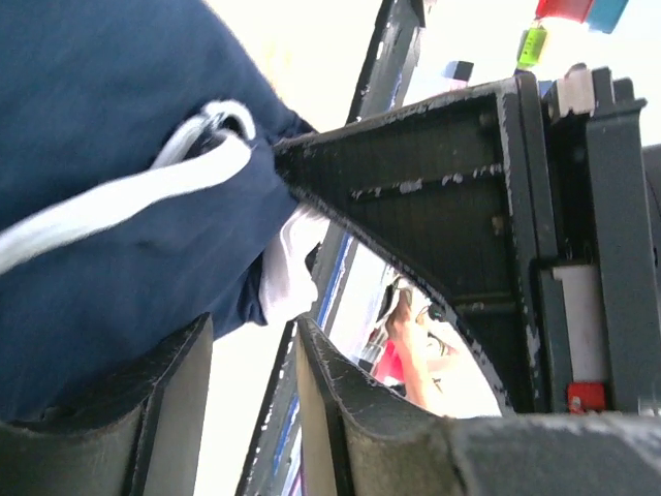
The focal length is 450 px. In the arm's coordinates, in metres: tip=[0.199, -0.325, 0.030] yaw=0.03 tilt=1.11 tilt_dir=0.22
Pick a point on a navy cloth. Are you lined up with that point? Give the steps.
Navy cloth: at (12, 100)
Where the gripper would land, going straight down: (218, 309)
Error right in the picture ≈ -0.045 m
Error up in the picture ≈ 0.086 m
Picture right, in the arm's axes = (cos(yaw), sin(yaw)) = (cos(0.03), sin(0.03)) = (1.000, 0.030)
Picture up, in the arm's axes = (-sin(yaw), cos(yaw)) = (-0.030, 1.000)
Move = error right × picture right + error up × picture up = -0.045 × (1.000, 0.030) + 0.086 × (-0.030, 1.000) = (-0.048, 0.085) m
New position = tip + move = (0.199, -0.325) + (-0.048, 0.085) = (0.151, -0.240) m
Distance to move = √((-0.048)² + 0.085²) = 0.098 m
Lined up (within 0.02 m)? 0.098 ≥ 0.02, so no
